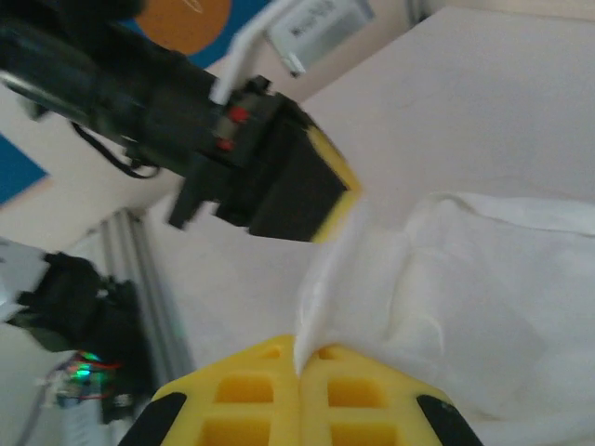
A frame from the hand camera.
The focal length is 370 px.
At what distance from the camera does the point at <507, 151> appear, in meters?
Measured from the camera, the point at <507, 151> is 0.425 meters away.
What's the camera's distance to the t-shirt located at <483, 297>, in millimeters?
The distance from the camera to the t-shirt located at <483, 297> is 328 millimeters.
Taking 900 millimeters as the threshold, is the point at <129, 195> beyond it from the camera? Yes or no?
No.
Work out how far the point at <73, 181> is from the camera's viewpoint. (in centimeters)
The camera sees the point at <73, 181> at a depth of 63.4 centimeters.
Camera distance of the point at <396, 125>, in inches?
Measured from the camera, the point at <396, 125> is 21.1 inches away.
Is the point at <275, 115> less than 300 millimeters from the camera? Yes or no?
Yes.
